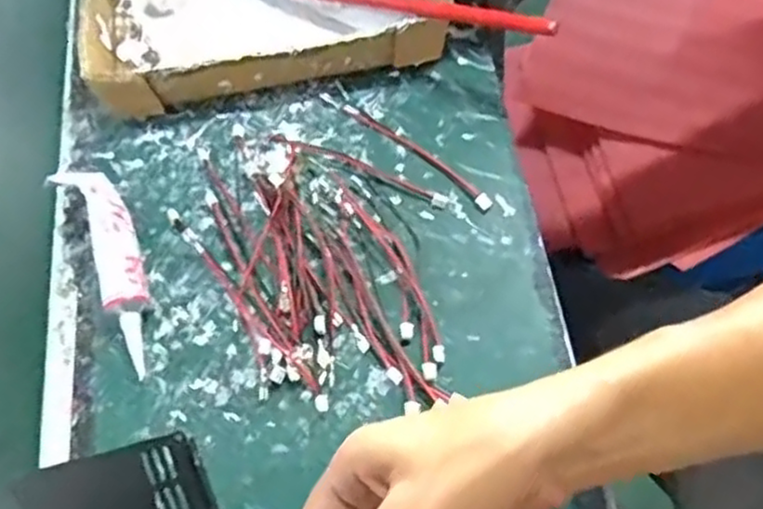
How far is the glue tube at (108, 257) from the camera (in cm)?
39.9
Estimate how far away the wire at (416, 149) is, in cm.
44.0
